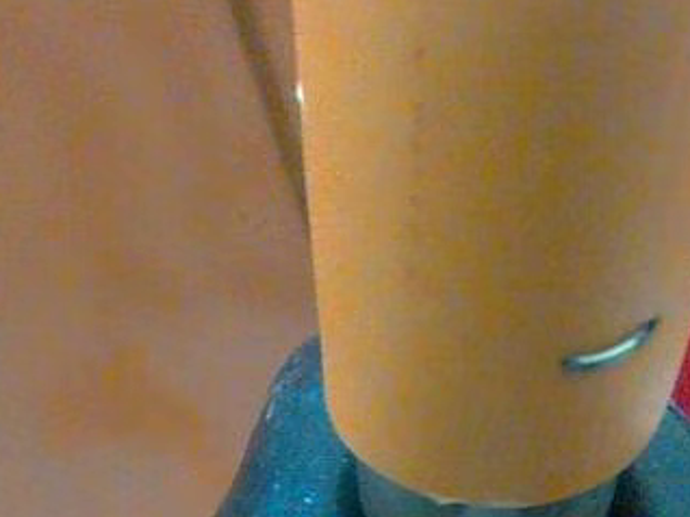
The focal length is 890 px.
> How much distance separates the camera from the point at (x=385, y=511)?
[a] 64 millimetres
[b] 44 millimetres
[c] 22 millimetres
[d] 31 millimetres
a
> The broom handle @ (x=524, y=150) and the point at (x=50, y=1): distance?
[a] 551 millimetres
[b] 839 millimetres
a
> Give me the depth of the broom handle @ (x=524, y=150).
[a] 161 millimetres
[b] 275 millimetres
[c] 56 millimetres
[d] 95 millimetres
c
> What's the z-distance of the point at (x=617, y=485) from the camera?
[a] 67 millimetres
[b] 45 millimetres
a
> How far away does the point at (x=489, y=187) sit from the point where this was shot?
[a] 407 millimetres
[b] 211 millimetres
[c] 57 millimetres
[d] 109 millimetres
c
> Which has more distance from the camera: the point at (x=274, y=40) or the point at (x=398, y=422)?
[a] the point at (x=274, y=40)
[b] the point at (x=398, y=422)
a
